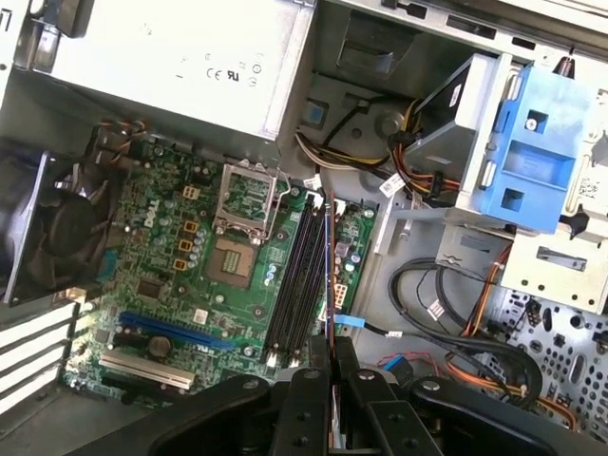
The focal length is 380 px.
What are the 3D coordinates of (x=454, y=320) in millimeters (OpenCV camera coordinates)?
(135, 80, 336)

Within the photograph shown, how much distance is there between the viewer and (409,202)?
14.04 inches

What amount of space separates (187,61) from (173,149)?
6.17 inches

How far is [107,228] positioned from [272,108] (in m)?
0.18

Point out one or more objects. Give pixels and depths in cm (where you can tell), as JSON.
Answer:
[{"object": "fan", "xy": [57, 233], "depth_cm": 23.9}, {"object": "ram", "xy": [329, 276]}, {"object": "blue drive caddy", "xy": [528, 151], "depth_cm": 20.3}]

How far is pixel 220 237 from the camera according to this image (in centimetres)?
35.0

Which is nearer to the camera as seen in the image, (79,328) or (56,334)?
(56,334)

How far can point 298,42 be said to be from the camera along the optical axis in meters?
0.21

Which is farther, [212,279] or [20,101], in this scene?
[212,279]

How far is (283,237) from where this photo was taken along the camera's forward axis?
35.2cm

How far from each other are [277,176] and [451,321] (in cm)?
21.4

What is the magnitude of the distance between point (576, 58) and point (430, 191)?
0.471 ft

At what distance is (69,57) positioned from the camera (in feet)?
0.67

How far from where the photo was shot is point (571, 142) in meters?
0.20

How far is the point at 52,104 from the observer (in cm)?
23.1

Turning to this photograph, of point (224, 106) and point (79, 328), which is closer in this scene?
point (224, 106)

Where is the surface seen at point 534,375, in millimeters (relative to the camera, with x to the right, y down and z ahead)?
(178, 112, 288)

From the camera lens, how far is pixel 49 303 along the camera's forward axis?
12.14 inches
